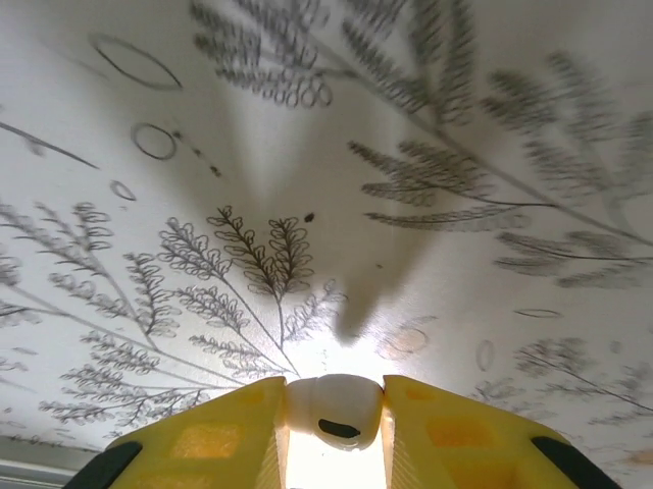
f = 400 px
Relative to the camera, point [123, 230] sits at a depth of 0.071m.
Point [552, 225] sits 0.072m from the camera.
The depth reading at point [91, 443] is 0.131m.
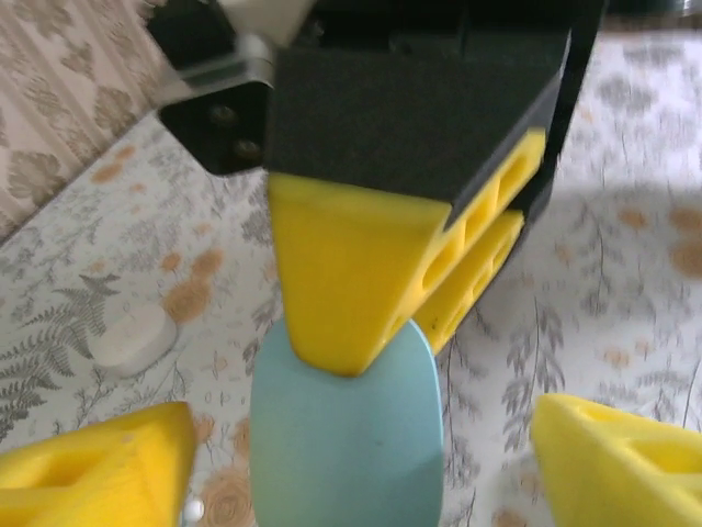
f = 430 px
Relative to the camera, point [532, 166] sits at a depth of 0.091m.
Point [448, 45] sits 0.091m from the camera.
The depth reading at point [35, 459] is 0.070m.
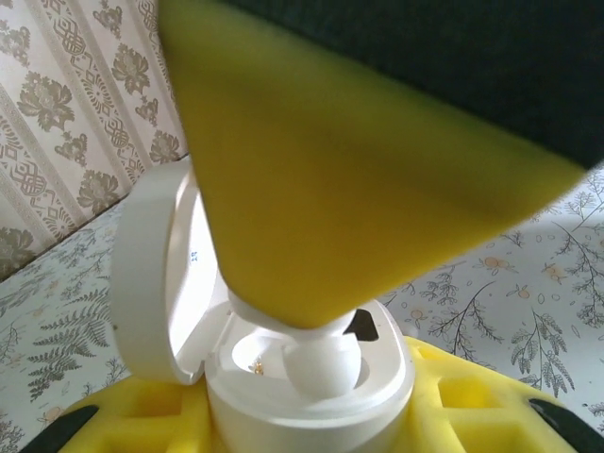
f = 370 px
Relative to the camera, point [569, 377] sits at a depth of 0.241m.
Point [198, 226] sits 0.088m from the camera.
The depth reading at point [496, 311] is 0.291m.
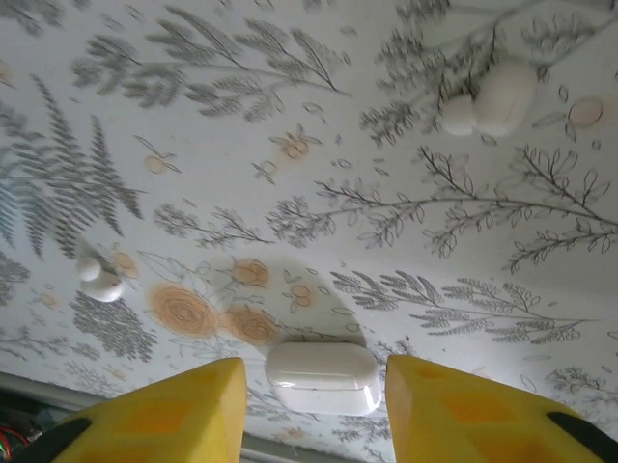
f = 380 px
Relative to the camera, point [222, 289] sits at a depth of 0.196m.
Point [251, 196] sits 0.161m from the camera.
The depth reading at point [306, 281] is 0.179m.
